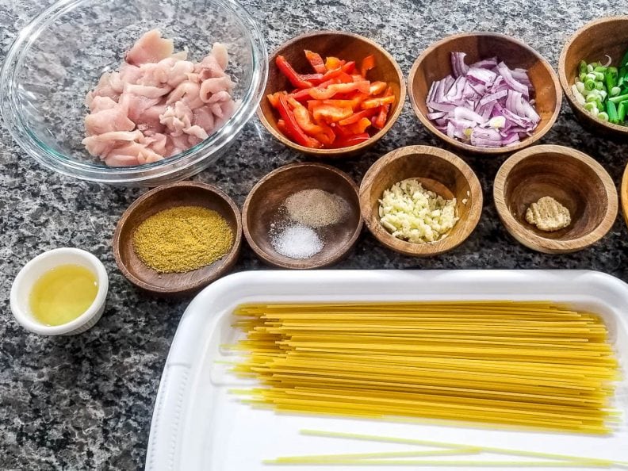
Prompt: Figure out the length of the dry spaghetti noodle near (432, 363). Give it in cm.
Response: 26.3 cm

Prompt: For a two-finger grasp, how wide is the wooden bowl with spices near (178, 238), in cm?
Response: 9.7 cm

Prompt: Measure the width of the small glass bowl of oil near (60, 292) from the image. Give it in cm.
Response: 7.1 cm

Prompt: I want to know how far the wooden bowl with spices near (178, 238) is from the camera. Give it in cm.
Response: 47.5 cm

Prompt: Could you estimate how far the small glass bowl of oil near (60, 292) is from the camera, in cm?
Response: 45.0 cm

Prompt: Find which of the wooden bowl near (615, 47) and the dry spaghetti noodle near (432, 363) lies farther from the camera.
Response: the wooden bowl

